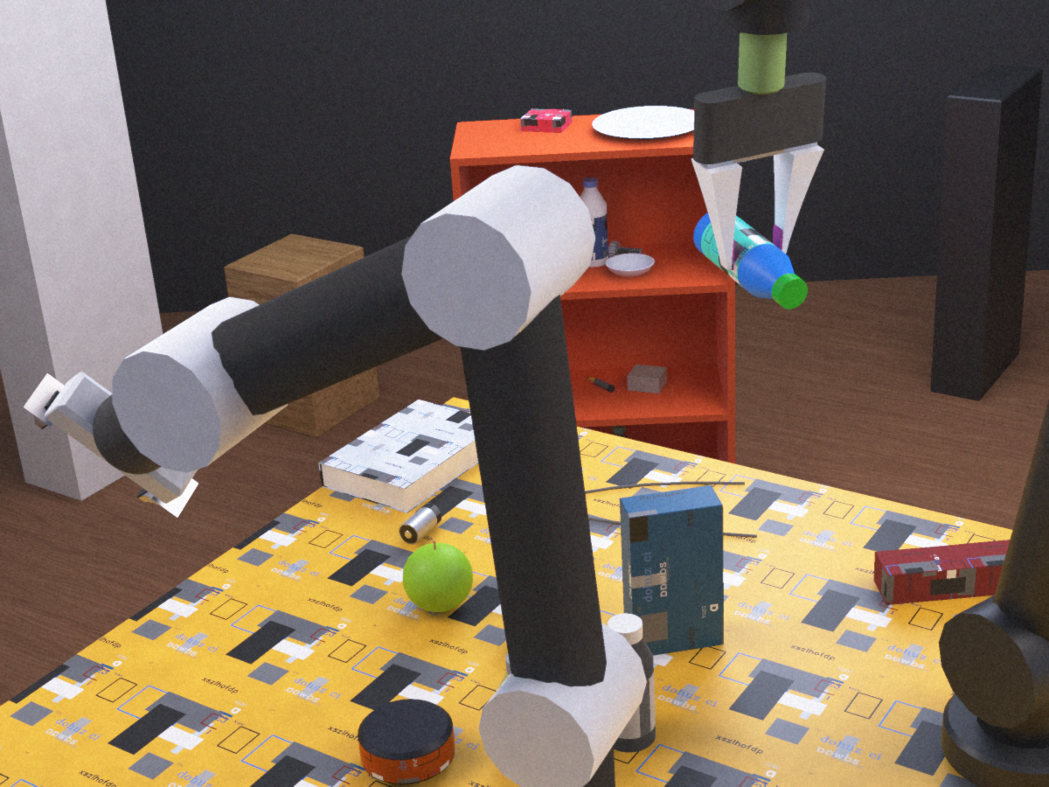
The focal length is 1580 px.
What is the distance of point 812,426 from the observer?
3887 mm

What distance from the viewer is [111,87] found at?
11.780 ft

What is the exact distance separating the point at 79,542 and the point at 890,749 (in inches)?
101.08

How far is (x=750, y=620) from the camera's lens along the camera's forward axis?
5.196 ft

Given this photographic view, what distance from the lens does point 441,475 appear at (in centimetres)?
186.3

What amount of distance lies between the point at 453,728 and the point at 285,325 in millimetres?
510

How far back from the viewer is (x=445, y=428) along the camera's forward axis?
6.345 ft

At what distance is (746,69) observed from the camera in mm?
1374

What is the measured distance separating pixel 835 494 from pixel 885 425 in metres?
2.136

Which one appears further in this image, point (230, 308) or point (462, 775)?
point (462, 775)

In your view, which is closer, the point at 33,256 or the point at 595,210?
the point at 595,210

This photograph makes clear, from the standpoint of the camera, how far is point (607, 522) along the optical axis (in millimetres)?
1771

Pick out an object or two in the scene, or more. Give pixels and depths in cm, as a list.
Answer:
- book (404,457): 187.2 cm
- battery (420,524): 175.1 cm

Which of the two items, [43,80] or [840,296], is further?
[840,296]

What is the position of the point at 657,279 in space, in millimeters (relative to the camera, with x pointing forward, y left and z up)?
(3221, -272, 232)

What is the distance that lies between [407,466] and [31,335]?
202.5 centimetres

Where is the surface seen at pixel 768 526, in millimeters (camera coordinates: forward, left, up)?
(1744, -269, -147)

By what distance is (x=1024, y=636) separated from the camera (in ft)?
4.168
